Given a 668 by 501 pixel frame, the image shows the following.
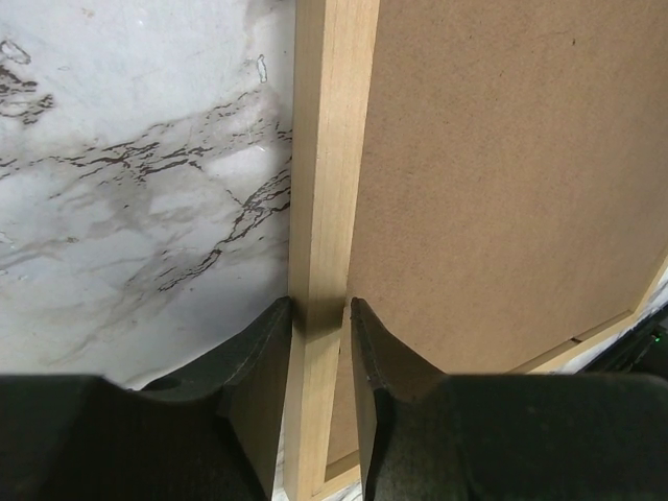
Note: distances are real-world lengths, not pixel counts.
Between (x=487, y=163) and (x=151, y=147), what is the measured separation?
122mm

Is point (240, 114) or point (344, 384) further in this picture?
point (344, 384)

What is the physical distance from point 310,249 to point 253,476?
0.06m

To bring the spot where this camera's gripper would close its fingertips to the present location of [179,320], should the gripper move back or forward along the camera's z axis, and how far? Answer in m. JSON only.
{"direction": "back", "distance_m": 0.018}

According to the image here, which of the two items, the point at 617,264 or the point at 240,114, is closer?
the point at 240,114

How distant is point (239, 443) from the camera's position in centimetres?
7.1

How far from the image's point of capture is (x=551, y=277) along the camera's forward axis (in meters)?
0.24

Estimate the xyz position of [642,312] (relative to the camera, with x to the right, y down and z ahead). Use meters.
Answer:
(0.304, 0.057, 0.404)

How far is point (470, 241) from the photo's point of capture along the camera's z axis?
7.12 inches

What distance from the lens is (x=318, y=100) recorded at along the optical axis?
0.344 ft

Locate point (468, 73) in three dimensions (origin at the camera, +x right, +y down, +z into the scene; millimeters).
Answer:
(43, -60, 134)

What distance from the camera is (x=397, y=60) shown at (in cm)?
11.8

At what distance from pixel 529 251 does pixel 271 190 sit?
0.496 ft

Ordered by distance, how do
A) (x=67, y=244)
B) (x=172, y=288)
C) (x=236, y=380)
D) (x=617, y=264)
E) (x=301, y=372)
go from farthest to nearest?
1. (x=617, y=264)
2. (x=301, y=372)
3. (x=172, y=288)
4. (x=67, y=244)
5. (x=236, y=380)

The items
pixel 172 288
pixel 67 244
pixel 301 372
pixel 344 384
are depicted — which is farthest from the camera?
pixel 344 384

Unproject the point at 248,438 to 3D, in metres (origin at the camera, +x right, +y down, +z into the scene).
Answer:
(-0.017, 0.035, 0.078)

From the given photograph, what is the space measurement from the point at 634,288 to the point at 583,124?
0.23 m

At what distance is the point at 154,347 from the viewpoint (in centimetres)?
13.1

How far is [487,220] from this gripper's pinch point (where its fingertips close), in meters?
0.09

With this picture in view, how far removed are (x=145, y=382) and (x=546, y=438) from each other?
0.14 meters

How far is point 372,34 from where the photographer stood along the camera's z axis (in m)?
0.10

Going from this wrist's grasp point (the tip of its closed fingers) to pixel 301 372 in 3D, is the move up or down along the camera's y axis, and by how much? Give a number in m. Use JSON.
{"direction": "down", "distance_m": 0.024}

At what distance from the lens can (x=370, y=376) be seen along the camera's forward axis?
0.263ft

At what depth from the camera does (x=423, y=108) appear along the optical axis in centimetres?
13.1

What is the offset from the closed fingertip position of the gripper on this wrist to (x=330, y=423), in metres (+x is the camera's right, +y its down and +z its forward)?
(0.003, 0.058, 0.037)

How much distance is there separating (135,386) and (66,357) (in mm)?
25
